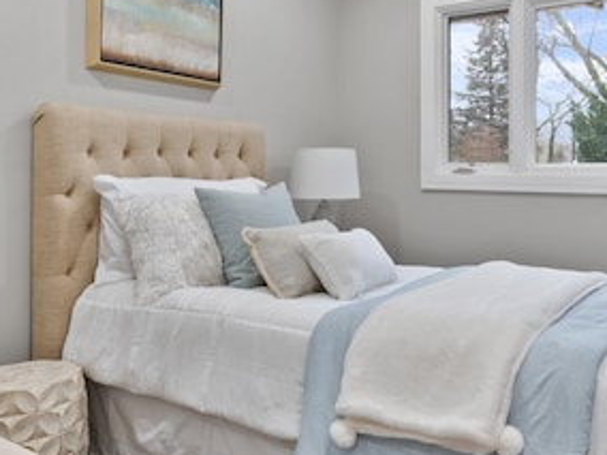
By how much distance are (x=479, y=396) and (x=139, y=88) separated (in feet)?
6.94

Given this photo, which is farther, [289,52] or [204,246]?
[289,52]

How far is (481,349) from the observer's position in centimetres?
166

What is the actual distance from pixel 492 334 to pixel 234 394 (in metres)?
0.88

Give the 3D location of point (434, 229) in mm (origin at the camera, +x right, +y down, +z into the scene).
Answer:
(803, 5, 3804)

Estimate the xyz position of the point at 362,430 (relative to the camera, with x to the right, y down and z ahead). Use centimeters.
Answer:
(17, 54, 178)

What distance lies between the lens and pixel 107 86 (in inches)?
112

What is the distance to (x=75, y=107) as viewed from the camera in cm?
261

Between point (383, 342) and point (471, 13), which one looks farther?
point (471, 13)

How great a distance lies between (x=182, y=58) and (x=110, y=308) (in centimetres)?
125

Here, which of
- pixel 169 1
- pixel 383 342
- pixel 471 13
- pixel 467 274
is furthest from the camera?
pixel 471 13

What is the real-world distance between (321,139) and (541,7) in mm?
1560

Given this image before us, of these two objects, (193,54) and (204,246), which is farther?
(193,54)

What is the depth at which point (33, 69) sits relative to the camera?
257 cm

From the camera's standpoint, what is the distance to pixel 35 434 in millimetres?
2174

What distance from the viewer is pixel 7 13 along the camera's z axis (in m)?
2.47

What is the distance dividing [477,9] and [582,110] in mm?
865

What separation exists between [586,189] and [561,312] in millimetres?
1584

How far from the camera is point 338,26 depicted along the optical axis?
4.12 metres

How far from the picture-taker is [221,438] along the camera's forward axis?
2253 mm

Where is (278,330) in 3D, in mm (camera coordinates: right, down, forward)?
(-68, 316, 2092)

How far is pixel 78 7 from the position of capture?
2.68 m

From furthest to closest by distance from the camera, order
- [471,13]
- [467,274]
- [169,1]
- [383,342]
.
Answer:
[471,13] → [169,1] → [467,274] → [383,342]
